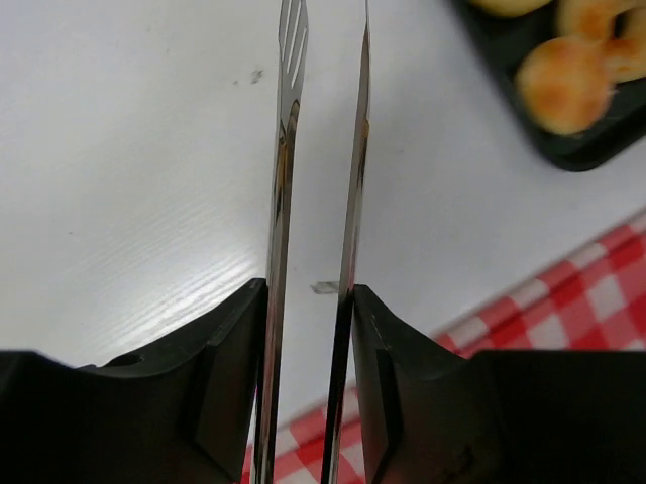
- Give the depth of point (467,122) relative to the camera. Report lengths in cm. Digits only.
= 30.6
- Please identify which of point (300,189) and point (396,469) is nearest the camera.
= point (396,469)
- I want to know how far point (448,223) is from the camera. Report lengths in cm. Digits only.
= 30.9
